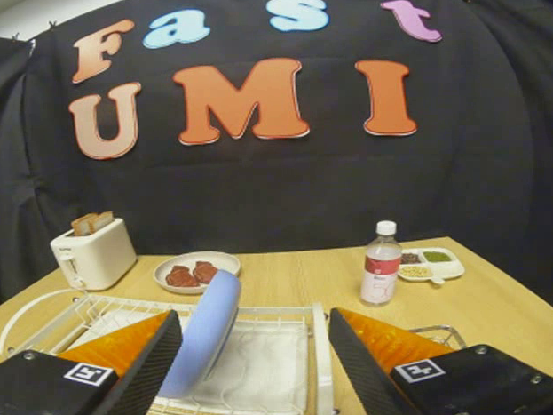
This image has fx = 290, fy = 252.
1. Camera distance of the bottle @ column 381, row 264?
42.2 cm
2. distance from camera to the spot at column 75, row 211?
78.7 cm
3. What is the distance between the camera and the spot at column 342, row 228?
75.8 cm
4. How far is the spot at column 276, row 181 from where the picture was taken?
73.7 cm
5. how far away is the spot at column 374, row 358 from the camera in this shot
8.8 cm
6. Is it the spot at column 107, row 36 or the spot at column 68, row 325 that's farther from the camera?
The spot at column 107, row 36
